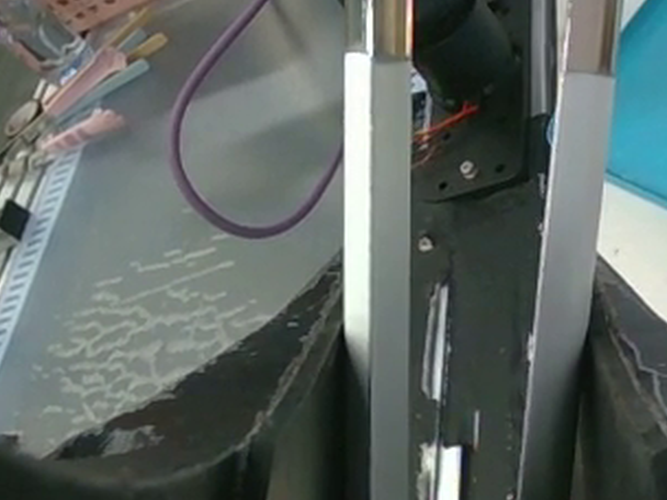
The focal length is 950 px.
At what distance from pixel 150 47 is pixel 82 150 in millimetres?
116

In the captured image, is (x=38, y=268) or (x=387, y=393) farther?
(x=38, y=268)

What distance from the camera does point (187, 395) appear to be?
0.300 feet

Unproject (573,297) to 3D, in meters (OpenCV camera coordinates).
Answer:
(0.027, 0.005, 0.106)

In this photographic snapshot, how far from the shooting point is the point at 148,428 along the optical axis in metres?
0.082

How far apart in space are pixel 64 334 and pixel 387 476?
2.230ft

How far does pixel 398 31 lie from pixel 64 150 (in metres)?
0.860

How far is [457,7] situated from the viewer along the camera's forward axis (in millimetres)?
550

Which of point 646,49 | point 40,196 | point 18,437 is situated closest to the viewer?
point 646,49

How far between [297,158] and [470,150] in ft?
0.535

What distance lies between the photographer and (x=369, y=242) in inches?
4.02

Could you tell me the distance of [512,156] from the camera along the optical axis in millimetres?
561

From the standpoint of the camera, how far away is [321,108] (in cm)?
71.9

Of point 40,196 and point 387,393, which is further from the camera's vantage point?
point 40,196

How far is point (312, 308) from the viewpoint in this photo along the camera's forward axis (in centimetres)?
11.4

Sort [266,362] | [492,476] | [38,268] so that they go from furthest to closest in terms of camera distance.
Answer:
1. [38,268]
2. [492,476]
3. [266,362]

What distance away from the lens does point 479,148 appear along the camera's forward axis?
0.581m

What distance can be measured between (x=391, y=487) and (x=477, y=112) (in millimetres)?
509

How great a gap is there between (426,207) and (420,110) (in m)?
0.081

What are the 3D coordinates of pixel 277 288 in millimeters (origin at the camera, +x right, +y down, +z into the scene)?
(-34, 24, 637)

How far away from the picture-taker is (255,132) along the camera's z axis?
75.3 cm

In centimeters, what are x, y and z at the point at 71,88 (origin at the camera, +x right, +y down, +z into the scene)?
(-24.3, -15.4, 92.8)

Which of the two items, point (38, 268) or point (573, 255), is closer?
point (573, 255)
